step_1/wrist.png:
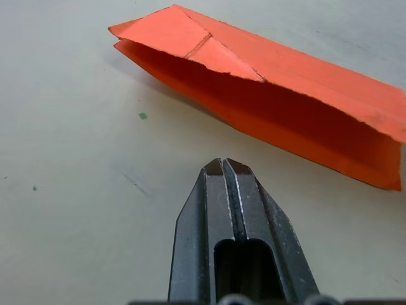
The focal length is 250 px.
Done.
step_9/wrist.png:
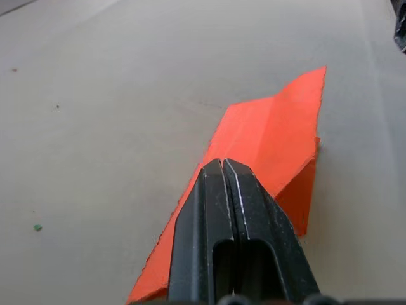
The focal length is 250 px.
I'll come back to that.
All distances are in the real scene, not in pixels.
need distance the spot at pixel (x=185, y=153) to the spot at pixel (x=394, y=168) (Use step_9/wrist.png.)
roughly 15.4 cm
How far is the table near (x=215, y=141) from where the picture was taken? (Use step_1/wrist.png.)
Roughly 11.5 cm.
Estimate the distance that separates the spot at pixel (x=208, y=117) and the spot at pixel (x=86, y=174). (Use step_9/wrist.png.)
It comes to 9.0 cm.
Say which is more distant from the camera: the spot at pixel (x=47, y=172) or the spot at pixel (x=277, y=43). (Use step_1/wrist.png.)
The spot at pixel (x=277, y=43) is further away.
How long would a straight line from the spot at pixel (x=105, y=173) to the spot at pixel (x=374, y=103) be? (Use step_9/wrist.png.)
Around 23.9 cm.
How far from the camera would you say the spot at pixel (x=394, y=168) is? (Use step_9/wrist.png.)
The depth is 18.0 cm.
